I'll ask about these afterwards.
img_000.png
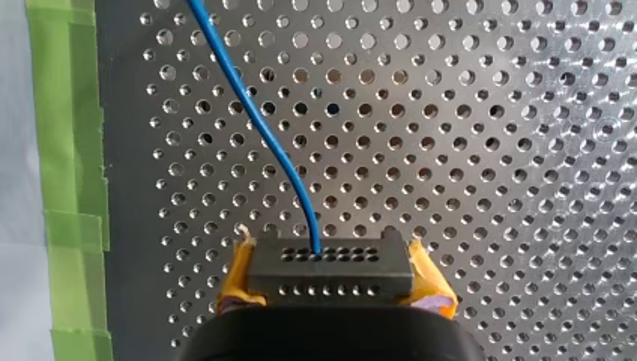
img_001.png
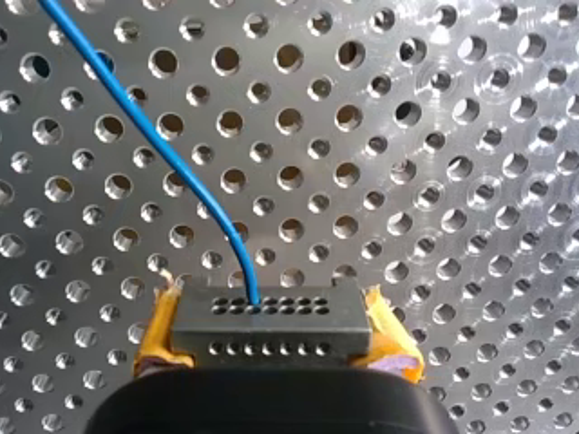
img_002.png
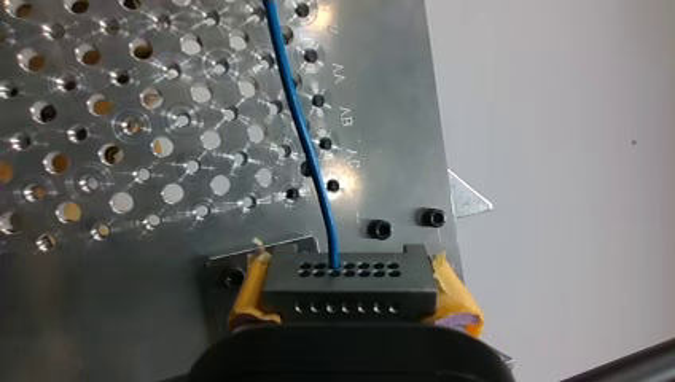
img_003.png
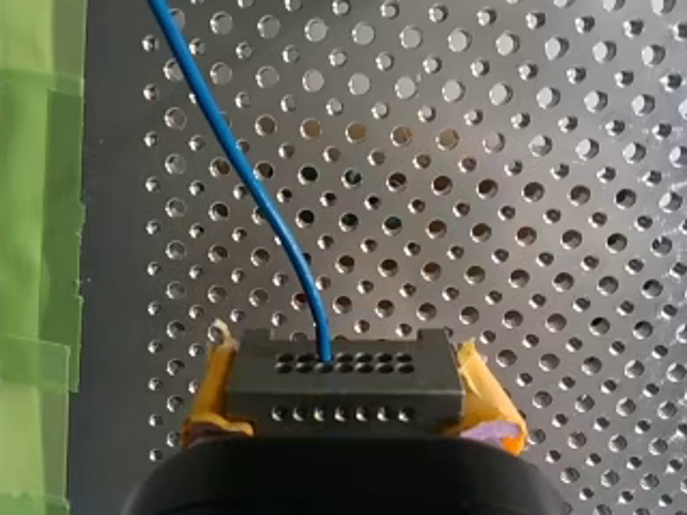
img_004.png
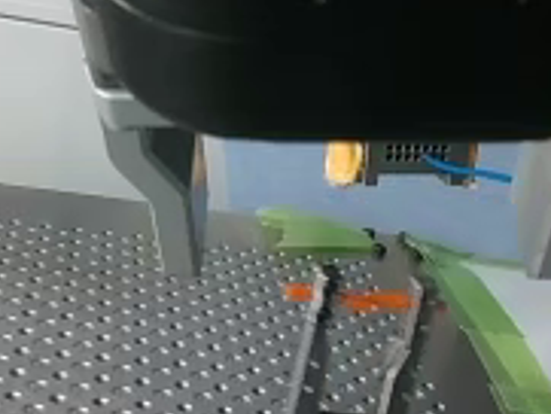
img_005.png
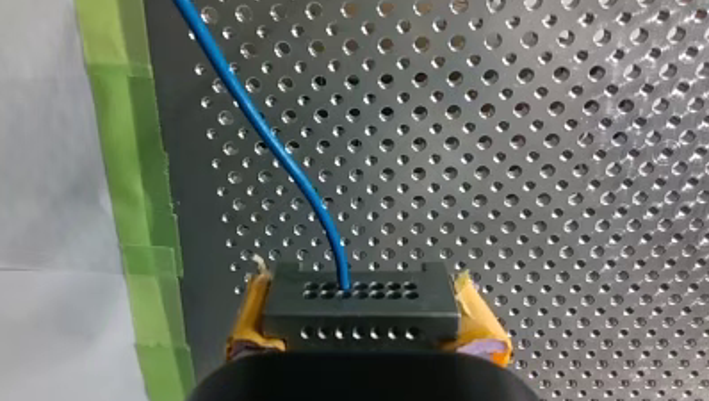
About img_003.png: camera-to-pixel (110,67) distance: 281 mm
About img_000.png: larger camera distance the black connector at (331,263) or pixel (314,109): Pixel (314,109)
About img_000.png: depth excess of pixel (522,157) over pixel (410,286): 175 mm
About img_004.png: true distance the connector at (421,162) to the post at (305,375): 184 mm
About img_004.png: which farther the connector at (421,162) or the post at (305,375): The connector
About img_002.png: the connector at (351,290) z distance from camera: 109 mm
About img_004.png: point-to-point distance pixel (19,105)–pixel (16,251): 567 mm
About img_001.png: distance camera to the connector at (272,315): 115 mm
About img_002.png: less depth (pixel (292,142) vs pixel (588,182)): Pixel (292,142)
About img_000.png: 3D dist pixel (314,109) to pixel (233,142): 56 mm
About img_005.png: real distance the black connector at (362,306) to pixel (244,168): 251 mm
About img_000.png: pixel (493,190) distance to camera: 294 mm
